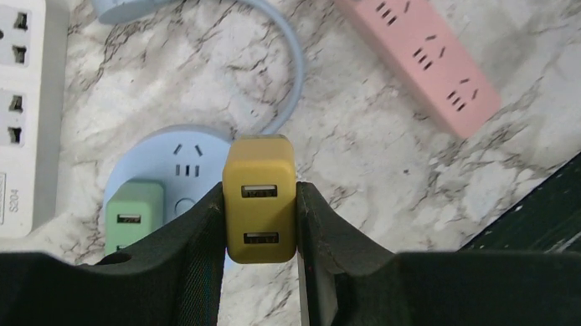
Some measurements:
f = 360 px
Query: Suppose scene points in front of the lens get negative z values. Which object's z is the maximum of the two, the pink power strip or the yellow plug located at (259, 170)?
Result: The yellow plug.
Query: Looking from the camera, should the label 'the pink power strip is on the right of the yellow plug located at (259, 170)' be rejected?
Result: No.
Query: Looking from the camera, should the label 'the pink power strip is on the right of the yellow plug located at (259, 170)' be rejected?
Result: No.
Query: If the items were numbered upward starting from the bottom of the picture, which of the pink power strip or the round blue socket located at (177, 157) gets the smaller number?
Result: The round blue socket.
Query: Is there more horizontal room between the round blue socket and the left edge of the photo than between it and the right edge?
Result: No.
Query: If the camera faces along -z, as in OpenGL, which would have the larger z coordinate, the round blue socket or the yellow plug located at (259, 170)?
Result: The yellow plug.
